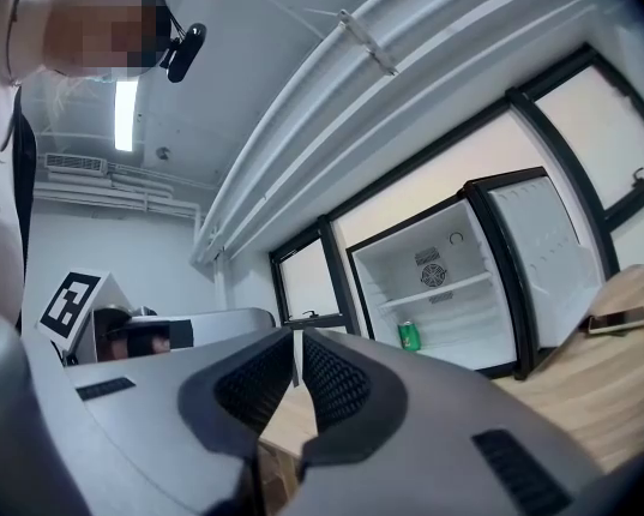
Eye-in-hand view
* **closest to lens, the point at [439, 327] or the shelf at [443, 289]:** shelf at [443, 289]
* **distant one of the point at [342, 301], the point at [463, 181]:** point at [342, 301]
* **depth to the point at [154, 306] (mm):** 1661
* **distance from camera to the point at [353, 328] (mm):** 1330
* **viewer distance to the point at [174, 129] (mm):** 1393
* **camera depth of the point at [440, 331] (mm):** 583
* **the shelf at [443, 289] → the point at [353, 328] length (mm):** 937
